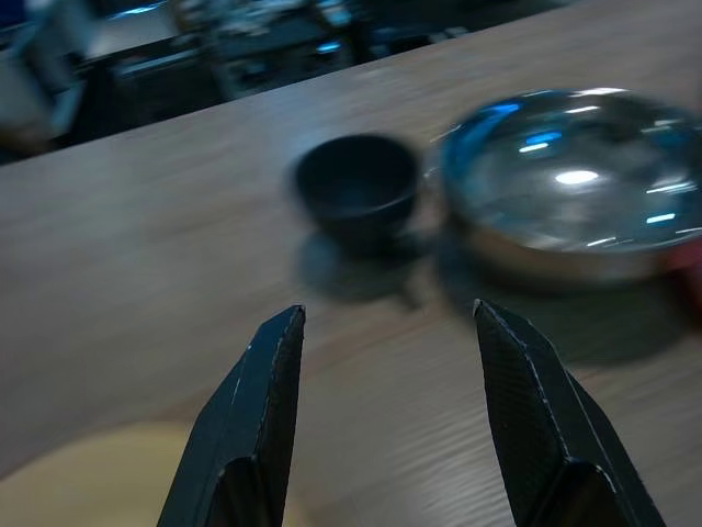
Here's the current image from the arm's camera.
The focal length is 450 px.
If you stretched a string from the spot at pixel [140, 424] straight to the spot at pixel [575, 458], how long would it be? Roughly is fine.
0.26 m
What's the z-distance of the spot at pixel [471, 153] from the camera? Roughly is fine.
0.31 m
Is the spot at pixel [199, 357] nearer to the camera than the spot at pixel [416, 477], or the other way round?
the spot at pixel [416, 477]
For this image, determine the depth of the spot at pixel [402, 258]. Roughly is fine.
0.32 m
